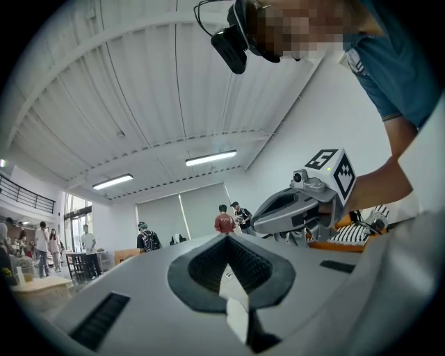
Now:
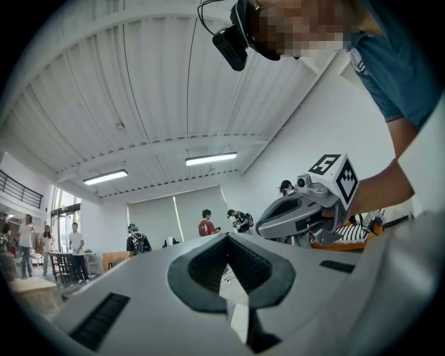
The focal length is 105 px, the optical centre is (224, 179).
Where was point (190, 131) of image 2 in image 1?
[187, 133]
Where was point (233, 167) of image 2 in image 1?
[236, 164]
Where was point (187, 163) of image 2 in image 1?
[187, 164]
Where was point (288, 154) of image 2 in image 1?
[290, 148]
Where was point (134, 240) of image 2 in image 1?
[144, 238]
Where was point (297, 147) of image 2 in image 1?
[298, 142]
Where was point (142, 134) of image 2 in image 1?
[142, 140]
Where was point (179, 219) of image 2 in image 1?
[185, 216]
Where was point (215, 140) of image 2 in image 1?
[214, 139]
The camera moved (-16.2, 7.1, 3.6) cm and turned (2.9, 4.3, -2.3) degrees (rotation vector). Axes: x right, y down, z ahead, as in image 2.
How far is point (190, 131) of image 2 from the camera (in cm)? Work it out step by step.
Match in image 1: (187, 133)
Lens distortion: small
With the camera's turn undone = (187, 133) rotated by (-2.9, -4.3, 2.3) degrees = (181, 136)
Disparity in x = 181 - 190 = -9 px, too small to triangulate
Estimated depth ≈ 173.6 cm
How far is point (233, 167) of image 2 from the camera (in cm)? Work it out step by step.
Match in image 1: (236, 164)
Lens distortion: small
With the camera's turn undone = (236, 164) rotated by (-2.9, -4.3, 2.3) degrees = (229, 170)
Disparity in x = 229 - 233 = -4 px, too small to triangulate
Estimated depth ≈ 376.8 cm
